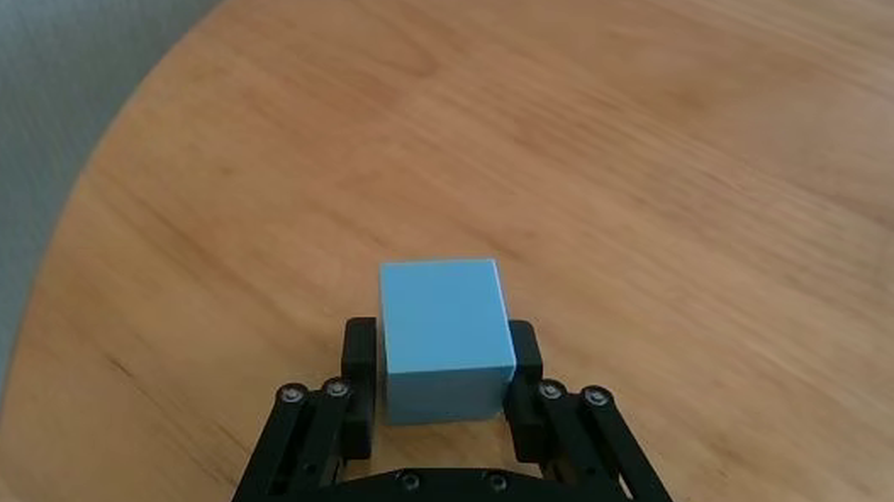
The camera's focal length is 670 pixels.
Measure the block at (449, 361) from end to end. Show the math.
True span: about 3.8 cm
Edge pixels: (444, 262), (452, 419)
Apparent span = sqrt((452 - 444)^2 + (419 - 262)^2) = 157 px
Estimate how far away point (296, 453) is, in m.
0.132
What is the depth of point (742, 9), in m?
0.313
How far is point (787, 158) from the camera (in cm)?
24.5
